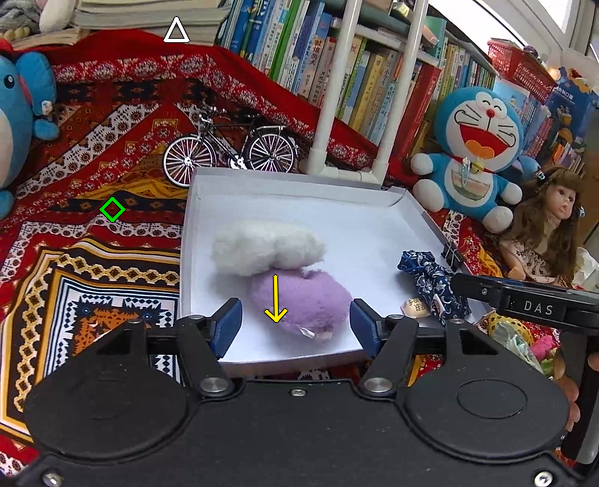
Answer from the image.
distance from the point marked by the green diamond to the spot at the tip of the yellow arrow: 202 mm
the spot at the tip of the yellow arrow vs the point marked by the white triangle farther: the point marked by the white triangle
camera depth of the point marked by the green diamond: 241 mm
